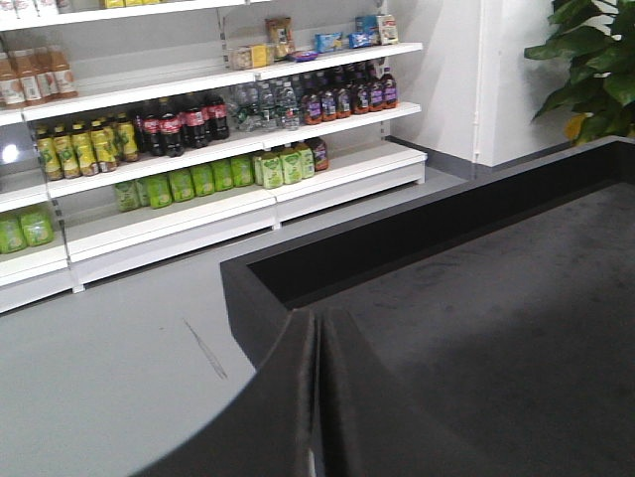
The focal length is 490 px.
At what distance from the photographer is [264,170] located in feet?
7.719

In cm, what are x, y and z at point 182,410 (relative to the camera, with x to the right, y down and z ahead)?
(-37.8, 53.3, 140.5)

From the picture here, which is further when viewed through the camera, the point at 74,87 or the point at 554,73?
the point at 554,73

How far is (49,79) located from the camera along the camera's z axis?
1.930 m

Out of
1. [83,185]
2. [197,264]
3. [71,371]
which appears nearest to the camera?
[71,371]

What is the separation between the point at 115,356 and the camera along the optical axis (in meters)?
1.646

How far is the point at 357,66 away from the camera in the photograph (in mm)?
2558

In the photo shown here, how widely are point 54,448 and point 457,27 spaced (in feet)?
7.846

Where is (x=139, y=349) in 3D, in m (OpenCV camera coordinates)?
(-0.593, 0.425, 1.667)

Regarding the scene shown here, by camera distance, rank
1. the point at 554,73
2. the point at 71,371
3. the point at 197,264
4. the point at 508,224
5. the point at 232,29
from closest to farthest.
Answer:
the point at 508,224 → the point at 71,371 → the point at 197,264 → the point at 232,29 → the point at 554,73

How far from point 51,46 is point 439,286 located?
6.492ft

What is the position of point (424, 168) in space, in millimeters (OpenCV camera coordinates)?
(603, -305, 2720)

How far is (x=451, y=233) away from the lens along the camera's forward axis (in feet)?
2.286

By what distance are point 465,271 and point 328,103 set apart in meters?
1.897

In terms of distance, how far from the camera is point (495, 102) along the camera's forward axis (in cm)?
242.6

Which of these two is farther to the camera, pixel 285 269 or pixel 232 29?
pixel 232 29

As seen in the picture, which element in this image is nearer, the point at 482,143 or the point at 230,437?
the point at 230,437

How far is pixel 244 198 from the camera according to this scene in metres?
2.348

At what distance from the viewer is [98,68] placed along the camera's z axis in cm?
213.5

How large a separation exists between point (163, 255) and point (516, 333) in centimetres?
183.9

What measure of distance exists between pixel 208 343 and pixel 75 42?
1378 millimetres

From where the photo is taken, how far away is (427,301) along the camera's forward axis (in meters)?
0.613
